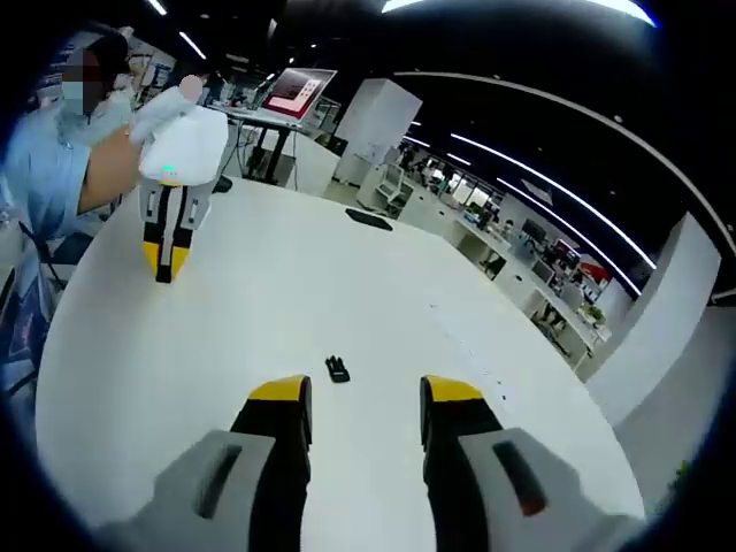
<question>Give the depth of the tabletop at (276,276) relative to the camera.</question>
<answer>32.4 cm.</answer>
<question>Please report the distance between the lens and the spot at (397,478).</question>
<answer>16.1 cm.</answer>
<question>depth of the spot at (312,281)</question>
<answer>35.7 cm.</answer>
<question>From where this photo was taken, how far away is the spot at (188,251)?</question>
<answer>21.6 cm.</answer>
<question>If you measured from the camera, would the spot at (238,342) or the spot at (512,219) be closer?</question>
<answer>The spot at (238,342).</answer>
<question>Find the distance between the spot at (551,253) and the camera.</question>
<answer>332.8 cm.</answer>
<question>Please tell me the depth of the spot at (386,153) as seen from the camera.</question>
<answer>370.4 cm.</answer>
